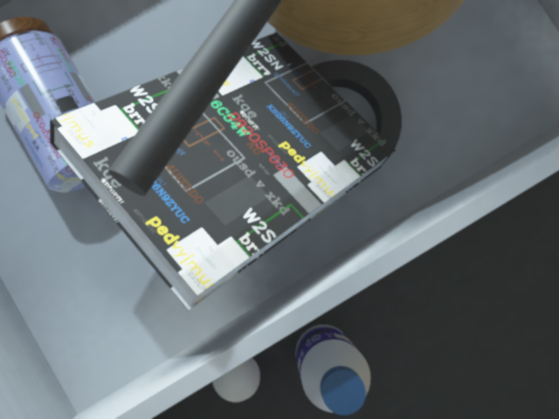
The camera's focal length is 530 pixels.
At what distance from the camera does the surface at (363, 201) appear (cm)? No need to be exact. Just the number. 50
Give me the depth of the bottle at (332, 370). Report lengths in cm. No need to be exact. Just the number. 37
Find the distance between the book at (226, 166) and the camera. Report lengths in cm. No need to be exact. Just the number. 37
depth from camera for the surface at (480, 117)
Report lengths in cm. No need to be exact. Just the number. 51
